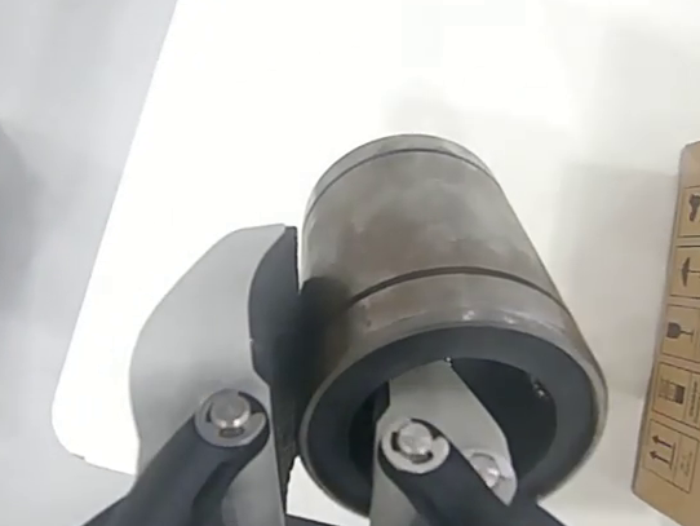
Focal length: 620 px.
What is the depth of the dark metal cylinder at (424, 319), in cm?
11.2
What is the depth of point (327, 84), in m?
0.368
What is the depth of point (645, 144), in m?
0.401
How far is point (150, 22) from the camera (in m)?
0.923
